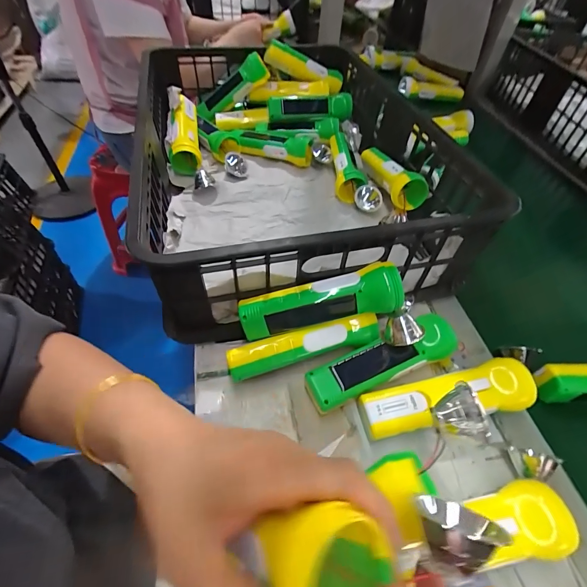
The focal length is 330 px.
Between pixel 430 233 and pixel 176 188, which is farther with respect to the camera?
pixel 176 188

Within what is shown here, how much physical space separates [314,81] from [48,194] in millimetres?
1448

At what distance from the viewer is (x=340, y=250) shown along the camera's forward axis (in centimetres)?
32.8

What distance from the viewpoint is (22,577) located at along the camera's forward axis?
7.61 inches

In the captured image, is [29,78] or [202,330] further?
[29,78]

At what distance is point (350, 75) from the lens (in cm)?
70.4

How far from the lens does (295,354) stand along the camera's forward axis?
343mm

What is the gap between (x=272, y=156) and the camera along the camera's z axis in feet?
2.006

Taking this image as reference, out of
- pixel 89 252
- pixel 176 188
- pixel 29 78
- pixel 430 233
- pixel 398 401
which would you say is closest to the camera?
pixel 398 401

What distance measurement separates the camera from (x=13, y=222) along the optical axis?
0.873 m

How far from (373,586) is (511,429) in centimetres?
26.1

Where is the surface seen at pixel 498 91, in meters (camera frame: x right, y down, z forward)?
(0.578, -0.571, 0.931)

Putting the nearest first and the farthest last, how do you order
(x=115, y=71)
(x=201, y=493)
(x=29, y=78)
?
(x=201, y=493), (x=115, y=71), (x=29, y=78)

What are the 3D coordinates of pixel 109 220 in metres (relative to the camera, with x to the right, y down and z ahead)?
(-0.663, -0.263, 1.185)

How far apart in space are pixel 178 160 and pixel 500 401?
560mm

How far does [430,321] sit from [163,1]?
802mm

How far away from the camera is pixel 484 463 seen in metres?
0.318

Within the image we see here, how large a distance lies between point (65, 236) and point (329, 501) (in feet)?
5.601

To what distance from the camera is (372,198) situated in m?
0.524

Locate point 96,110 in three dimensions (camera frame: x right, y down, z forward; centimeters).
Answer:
(-50.7, -47.2, 85.0)

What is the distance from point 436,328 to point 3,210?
3.485 feet

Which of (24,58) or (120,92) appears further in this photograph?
(24,58)

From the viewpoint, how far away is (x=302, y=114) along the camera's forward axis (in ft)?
2.084
